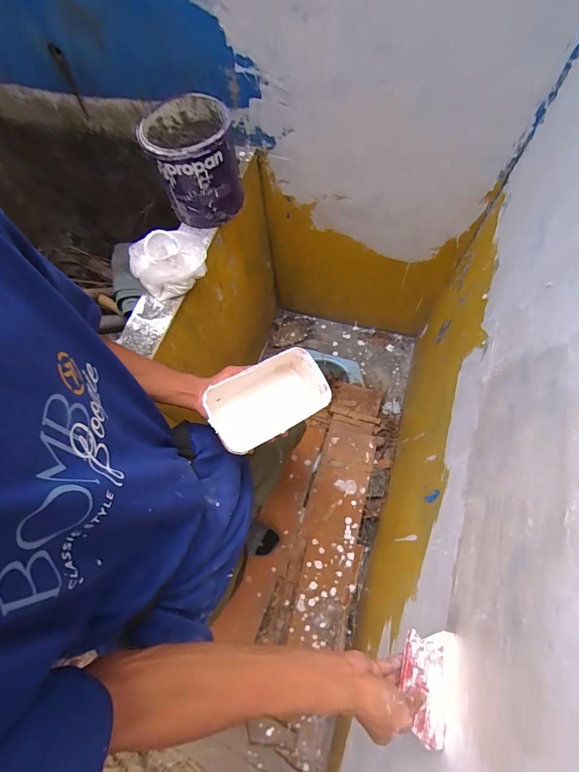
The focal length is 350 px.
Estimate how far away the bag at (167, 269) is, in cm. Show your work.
Edges: (129, 264), (206, 264)
Real span: about 16.2 cm
Span in pixels = 206 - 129 = 77 px
Distance = focal length * real span / span in pixels = 350 * 16.2 / 77 = 73.6 cm
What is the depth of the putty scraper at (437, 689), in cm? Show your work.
Edges: (444, 630), (426, 749)
Real span: about 15.1 cm
Span in pixels = sqrt((444 - 426)^2 + (749 - 630)^2) = 120 px
Distance = focal length * real span / span in pixels = 350 * 15.1 / 120 = 44.0 cm
